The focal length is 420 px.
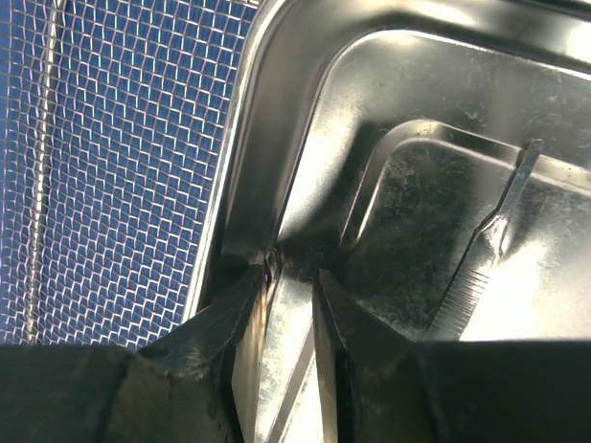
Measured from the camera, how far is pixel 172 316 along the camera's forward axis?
18.2 cm

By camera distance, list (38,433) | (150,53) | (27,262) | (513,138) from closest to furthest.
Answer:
(38,433)
(513,138)
(150,53)
(27,262)

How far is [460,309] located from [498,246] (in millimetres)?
24

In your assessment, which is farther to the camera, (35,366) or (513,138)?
(513,138)

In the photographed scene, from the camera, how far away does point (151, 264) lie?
0.587 feet

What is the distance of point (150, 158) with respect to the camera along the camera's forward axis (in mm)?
166

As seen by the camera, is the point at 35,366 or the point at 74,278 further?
the point at 74,278

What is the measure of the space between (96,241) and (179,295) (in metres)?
0.047

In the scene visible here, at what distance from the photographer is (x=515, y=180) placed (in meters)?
0.122

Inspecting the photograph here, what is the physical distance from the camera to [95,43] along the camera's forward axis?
16.3cm

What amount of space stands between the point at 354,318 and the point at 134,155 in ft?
0.391

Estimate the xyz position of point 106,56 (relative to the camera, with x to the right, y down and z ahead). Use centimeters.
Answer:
(-7.4, -6.4, 16.2)

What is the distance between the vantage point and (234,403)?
75 millimetres

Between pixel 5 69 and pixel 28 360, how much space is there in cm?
18.8

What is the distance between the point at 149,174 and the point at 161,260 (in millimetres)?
37

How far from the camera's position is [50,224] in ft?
0.637

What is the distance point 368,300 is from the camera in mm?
145

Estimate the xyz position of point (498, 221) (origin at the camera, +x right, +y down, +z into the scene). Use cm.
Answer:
(6.2, 0.0, 12.6)

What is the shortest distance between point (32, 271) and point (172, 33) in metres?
0.139

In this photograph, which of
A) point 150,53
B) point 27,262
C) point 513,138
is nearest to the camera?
point 513,138

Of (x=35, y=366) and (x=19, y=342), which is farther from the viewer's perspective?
(x=19, y=342)

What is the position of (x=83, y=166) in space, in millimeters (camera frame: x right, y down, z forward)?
(-92, -24, 180)

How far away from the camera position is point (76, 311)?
0.662ft
